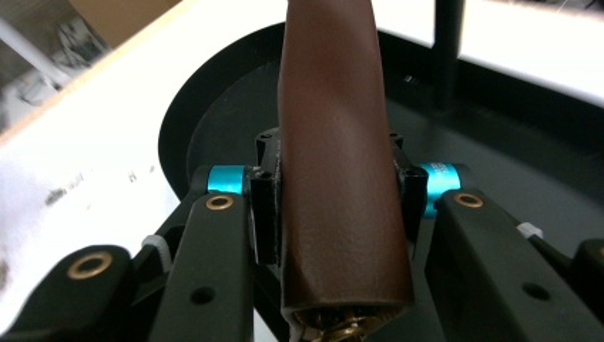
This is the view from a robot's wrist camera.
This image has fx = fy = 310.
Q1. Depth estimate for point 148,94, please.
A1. 28.9 cm.

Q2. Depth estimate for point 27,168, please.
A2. 28.2 cm.

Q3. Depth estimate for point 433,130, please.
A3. 16.8 cm.

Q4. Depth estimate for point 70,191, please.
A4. 24.3 cm.

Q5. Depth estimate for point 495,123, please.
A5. 15.7 cm.

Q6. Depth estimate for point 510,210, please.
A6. 13.4 cm.

